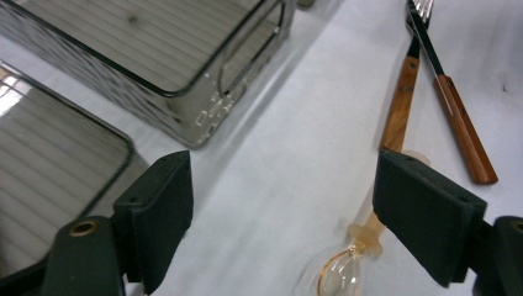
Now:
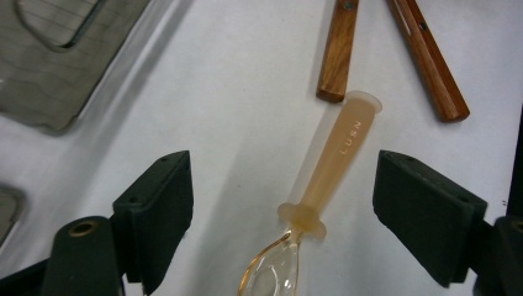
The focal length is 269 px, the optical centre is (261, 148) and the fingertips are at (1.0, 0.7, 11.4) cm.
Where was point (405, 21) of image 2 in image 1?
[449, 105]
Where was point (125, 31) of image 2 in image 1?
[248, 85]
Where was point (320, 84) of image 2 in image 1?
[383, 142]
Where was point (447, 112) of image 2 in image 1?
[479, 177]
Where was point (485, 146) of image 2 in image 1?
[511, 208]
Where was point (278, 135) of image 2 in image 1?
[348, 173]
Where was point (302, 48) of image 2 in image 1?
[370, 114]
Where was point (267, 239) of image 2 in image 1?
[337, 249]
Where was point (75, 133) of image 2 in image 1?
[205, 150]
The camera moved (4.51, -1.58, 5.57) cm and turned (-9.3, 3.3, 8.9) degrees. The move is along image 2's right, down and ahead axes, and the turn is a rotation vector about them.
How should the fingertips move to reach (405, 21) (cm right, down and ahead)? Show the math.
In image 1: (449, 105)
Lens distortion: small
Without the rotation = (449, 105) rotated by (9.3, -3.3, -8.9) degrees = (423, 33)
Parallax in x = 423 − 405 = 18 px
Pixels from centre = 423 − 261 = 162 px
Depth = (focal length × move right − pixels from centre × move ahead) ÷ parallax = (269 × 4.51 − 162 × 5.57) ÷ 18 = (1213.19 − 902.34) ÷ 18 = 310.85 ÷ 18 = 17.3 cm
Right of the camera = (x − centre x) × depth ÷ focal length = (405 − 261) × 17.3 ÷ 269 = 9.3 cm
Down from the camera = (y − centre y) × depth ÷ focal length = (21 − 148) × 17.3 ÷ 269 = -8.2 cm
From the fingertips = (right, down, depth) − fingertips = (9.3, -8.2, 17.3) − (1.0, 0.7, 11.4) = (8.3, -8.9, 5.9) cm
Would the fingertips close on that exact spot? no
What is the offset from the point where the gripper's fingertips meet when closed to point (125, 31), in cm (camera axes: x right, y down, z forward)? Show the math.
In image 1: (248, 85)
Lens distortion: small
Without the rotation = (248, 85) rotated by (9.3, -3.3, -8.9) degrees = (218, 41)
Parallax in x = 218 − 125 = 93 px
Pixels from centre = 218 − 261 = -43 px
Depth = (focal length × move right − pixels from centre × move ahead) ÷ parallax = (269 × 4.51 − (-43) × 5.57) ÷ 93 = (1213.19 − (-239.51)) ÷ 93 = 1452.7 ÷ 93 = 15.6 cm
Right of the camera ≈ -8.0 cm
Down from the camera ≈ -6.9 cm
From the fingertips = (right, down, depth) − fingertips = (-8.0, -6.9, 15.6) − (1.0, 0.7, 11.4) = (-9.0, -7.6, 4.2) cm
Would the fingertips close on that exact spot? no
